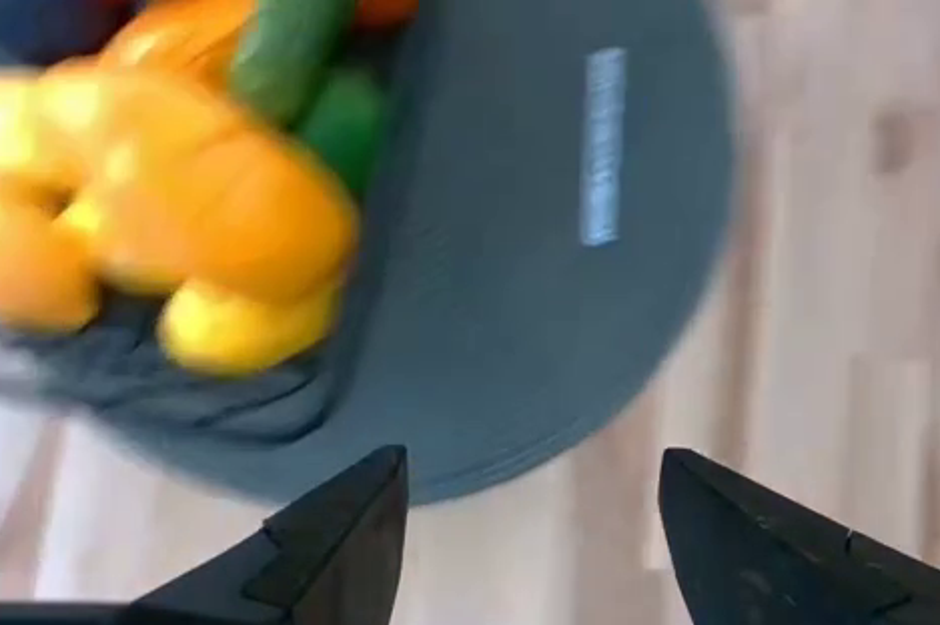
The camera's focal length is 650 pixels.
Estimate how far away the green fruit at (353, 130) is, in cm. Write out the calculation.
True size: about 3.1 cm
Opposite edges: (312, 106), (379, 146)
Size in the image = sqrt((379 - 312)^2 + (146 - 106)^2) = 78 px
Distance from the camera = focal length * true size / size in the image = 650 * 3.1 / 78 = 25.8 cm
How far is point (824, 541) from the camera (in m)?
0.073
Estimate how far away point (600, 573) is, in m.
0.292
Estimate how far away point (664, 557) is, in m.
0.295
